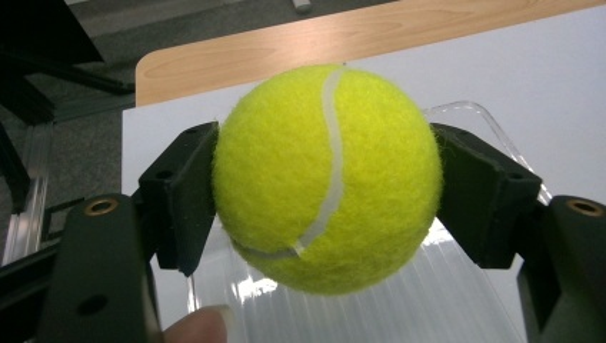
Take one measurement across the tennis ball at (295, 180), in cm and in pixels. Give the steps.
Physical size: about 6.8 cm
Endpoints: (213, 180), (440, 180)
Size in pixels = 440 - 213 = 227 px
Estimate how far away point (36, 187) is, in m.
0.955
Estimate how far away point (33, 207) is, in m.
0.919
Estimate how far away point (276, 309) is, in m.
0.180
